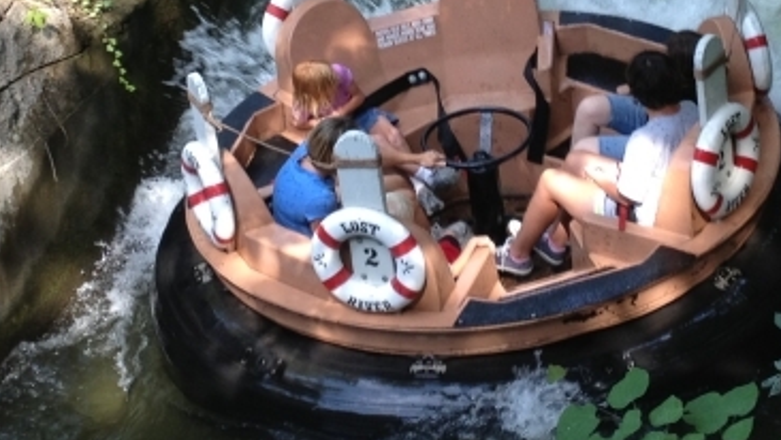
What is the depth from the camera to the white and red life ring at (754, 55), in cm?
601.2
